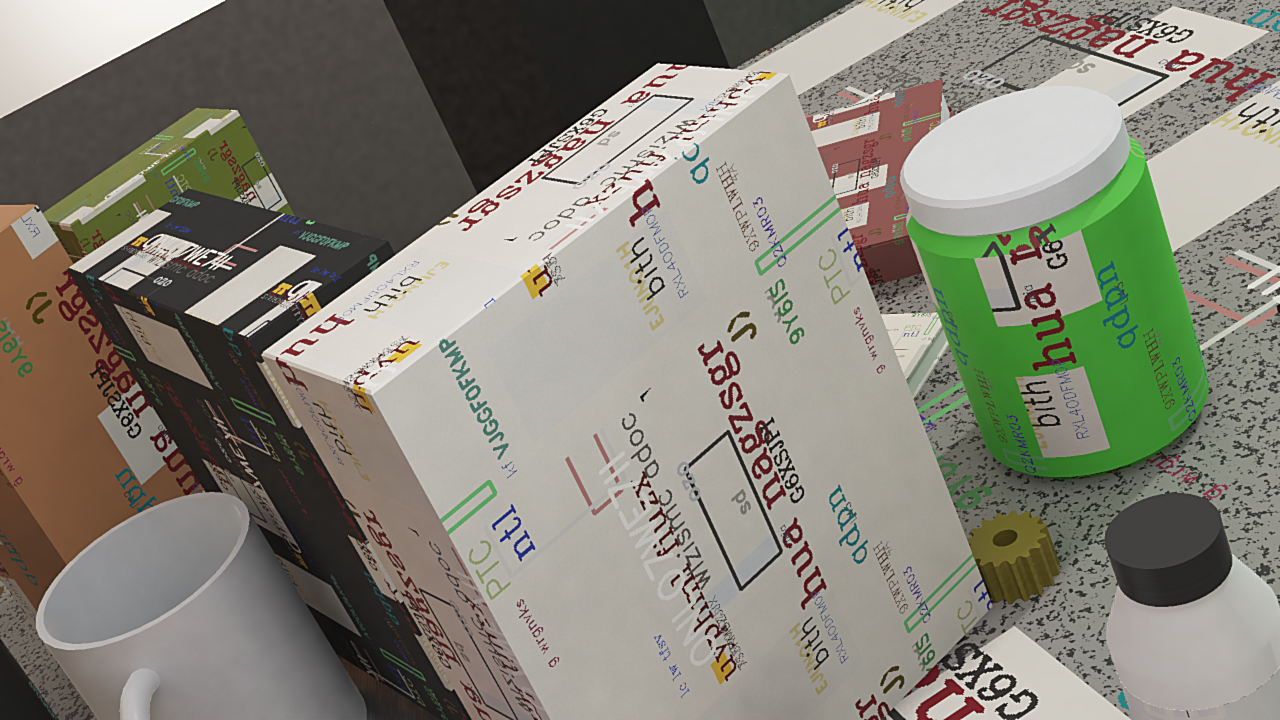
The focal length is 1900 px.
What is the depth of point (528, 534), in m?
0.522
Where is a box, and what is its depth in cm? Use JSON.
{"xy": [645, 429], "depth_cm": 54.2}
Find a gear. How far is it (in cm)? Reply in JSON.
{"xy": [1014, 556], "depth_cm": 64.3}
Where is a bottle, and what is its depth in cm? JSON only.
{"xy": [1189, 616], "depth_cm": 48.5}
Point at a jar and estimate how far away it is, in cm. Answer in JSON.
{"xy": [1055, 282], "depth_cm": 64.2}
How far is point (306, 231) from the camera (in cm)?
66.6
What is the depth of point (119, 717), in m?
0.683
